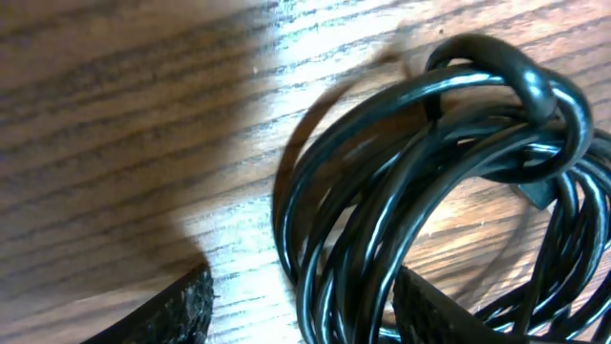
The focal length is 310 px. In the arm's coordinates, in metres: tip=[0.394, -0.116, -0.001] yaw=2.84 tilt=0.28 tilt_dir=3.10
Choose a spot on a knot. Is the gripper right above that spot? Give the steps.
Knot: pixel (535, 96)
Spot straight below the gripper: (303, 282)
Offset right in the image ≈ 0.045 m
Offset up in the image ≈ 0.058 m
Image right, in the arm's axes = (cos(yaw), sin(yaw)) = (cos(2.84), sin(2.84)) = (-0.955, 0.297)
Image up, in the arm's axes = (-sin(yaw), cos(yaw)) = (-0.297, -0.955)
Move = offset right · image right + offset up · image up = 0.045 · (-0.955, 0.297) + 0.058 · (-0.297, -0.955) = (-0.060, -0.042) m
New position = tip + move = (0.394, -0.116) + (-0.060, -0.042) = (0.334, -0.158) m
Length of the move = √((-0.060)² + (-0.042)²) = 0.073 m
Lined up (within 0.02 m)? 0.073 ≥ 0.02, so no
